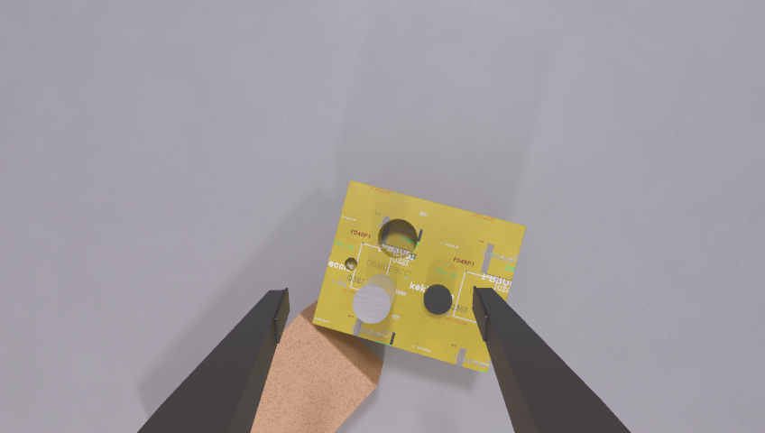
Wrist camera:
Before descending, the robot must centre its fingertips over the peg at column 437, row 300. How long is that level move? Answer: 0.03 m.
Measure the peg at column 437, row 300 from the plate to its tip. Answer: 0.01 m.
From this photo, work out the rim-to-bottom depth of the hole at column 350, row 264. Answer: 0.01 m.
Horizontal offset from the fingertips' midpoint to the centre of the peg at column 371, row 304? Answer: 0.02 m.
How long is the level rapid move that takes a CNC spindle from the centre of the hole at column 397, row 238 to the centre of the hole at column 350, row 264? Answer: 0.03 m.
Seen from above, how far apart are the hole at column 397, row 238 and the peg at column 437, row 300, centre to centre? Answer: 0.05 m.
